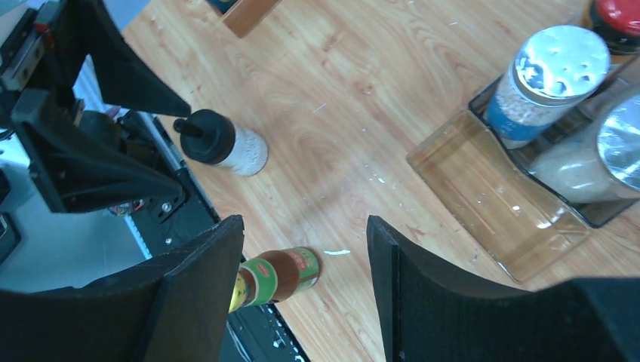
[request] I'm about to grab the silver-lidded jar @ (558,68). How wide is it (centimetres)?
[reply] Around 5.9 centimetres across.
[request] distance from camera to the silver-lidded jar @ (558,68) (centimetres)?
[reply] Estimated at 22.8 centimetres.
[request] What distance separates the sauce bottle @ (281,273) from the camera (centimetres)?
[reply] Depth: 30.7 centimetres.
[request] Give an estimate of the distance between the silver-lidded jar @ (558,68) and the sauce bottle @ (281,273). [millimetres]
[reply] Estimated: 277 millimetres.
